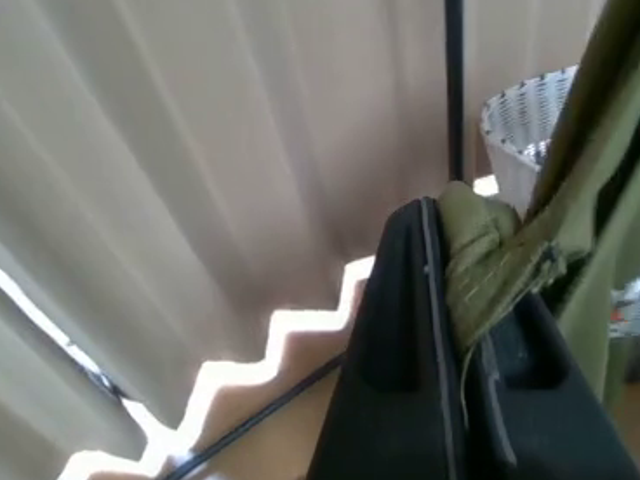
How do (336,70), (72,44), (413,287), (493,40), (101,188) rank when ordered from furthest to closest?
(493,40)
(336,70)
(101,188)
(72,44)
(413,287)

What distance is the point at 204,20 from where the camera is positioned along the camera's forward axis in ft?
2.310

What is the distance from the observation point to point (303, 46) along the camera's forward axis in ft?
2.793

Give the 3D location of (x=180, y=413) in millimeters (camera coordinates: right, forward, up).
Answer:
(-256, 1102, -318)

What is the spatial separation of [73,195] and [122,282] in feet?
0.556

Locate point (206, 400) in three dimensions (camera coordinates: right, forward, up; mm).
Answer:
(-213, 1127, -304)

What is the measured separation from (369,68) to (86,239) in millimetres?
483

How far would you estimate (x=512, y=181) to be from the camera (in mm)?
830

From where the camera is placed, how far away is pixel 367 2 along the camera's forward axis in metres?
0.826

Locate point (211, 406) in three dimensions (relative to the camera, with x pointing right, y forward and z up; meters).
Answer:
(-0.203, 1.125, -0.314)

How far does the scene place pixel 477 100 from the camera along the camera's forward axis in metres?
1.079

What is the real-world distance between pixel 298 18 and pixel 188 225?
33.5cm

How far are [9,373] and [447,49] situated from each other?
2.409ft

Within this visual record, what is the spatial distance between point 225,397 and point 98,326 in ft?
1.093

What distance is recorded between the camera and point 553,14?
3.511 ft

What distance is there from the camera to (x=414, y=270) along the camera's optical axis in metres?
0.106

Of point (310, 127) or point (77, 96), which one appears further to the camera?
point (310, 127)

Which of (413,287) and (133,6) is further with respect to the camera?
(133,6)

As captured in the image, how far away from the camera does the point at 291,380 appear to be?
112.8 cm

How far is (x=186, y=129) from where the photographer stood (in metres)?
0.814

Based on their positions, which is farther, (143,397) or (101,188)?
(143,397)

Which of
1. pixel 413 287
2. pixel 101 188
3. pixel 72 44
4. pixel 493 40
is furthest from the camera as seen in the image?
pixel 493 40

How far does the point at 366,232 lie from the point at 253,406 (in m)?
0.400
